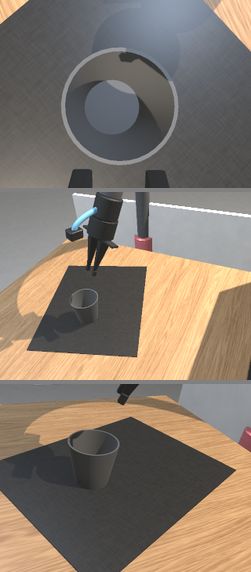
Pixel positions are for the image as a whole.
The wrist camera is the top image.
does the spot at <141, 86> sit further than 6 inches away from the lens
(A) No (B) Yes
B
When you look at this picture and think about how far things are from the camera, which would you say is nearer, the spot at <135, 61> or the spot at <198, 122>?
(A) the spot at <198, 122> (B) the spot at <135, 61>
B
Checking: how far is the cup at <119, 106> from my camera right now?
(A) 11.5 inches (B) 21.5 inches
A
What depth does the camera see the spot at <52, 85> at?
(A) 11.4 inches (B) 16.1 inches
A
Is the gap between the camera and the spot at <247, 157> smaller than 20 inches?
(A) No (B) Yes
B
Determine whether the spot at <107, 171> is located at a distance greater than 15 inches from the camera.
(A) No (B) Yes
A
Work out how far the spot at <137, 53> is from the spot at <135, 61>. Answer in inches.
0.6 inches
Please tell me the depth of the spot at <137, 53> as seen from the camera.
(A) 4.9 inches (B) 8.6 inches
B
